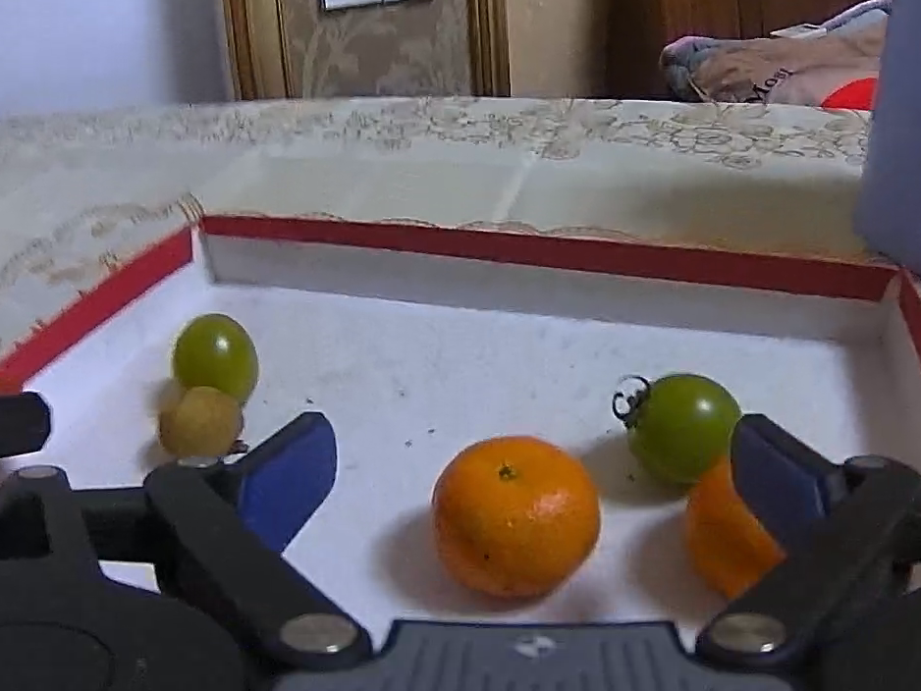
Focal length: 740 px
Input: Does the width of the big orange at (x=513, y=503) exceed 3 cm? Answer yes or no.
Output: Yes
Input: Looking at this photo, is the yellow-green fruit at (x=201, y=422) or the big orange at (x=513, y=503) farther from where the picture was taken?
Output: The yellow-green fruit
